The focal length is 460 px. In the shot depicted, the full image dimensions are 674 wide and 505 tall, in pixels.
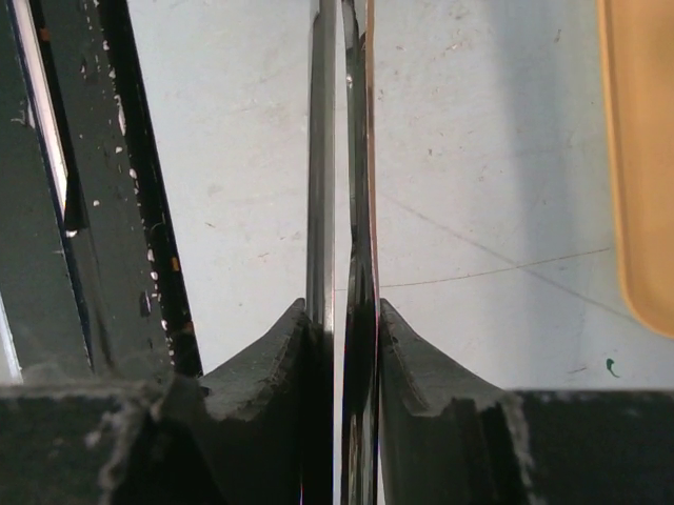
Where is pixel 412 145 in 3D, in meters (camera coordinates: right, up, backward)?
(0.044, 0.062, -0.261)

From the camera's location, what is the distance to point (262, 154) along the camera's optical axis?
277 mm

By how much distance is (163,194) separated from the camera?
296mm

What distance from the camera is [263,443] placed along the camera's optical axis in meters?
0.072

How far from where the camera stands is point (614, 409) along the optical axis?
33 millimetres

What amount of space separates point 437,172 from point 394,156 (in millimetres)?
27

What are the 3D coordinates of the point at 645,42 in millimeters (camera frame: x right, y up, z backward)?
(160, 109, -232)

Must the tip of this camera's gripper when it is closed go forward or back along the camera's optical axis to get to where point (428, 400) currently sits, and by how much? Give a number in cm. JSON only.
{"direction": "back", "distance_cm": 8.0}

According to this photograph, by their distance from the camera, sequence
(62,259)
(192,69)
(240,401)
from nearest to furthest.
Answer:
(240,401)
(192,69)
(62,259)

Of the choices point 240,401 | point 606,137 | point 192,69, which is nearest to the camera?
point 240,401

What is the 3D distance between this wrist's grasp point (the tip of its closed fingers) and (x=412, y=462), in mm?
85

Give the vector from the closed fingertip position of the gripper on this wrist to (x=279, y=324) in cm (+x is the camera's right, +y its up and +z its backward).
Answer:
(-1.6, -0.1, 3.2)

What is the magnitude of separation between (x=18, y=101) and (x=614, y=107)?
1.177 feet

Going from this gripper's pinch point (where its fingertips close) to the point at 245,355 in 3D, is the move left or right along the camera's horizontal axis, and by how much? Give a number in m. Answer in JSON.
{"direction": "left", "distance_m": 0.021}

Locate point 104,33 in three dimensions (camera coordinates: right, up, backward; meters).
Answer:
(-0.146, 0.138, -0.284)

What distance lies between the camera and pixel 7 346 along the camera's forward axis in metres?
0.322

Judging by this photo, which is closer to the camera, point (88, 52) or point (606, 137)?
point (606, 137)

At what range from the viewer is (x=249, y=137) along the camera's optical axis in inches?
10.93

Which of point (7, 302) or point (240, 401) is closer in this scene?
point (240, 401)

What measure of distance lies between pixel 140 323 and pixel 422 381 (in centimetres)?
26.9

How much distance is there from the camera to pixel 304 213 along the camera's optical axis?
27.7 cm

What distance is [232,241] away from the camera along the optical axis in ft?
0.946

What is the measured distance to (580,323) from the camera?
0.258m

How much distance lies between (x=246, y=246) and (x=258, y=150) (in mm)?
60

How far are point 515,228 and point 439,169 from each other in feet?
0.180

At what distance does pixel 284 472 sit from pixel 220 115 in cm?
23.5

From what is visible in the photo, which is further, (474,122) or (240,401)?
(474,122)
